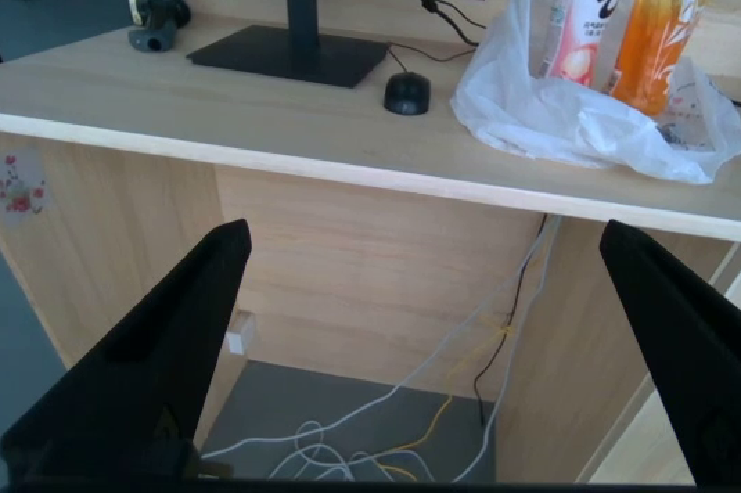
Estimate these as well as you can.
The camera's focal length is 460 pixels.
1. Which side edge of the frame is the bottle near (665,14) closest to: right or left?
Right
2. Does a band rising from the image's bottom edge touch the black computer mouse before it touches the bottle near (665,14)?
Yes
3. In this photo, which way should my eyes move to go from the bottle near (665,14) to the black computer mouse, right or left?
Left
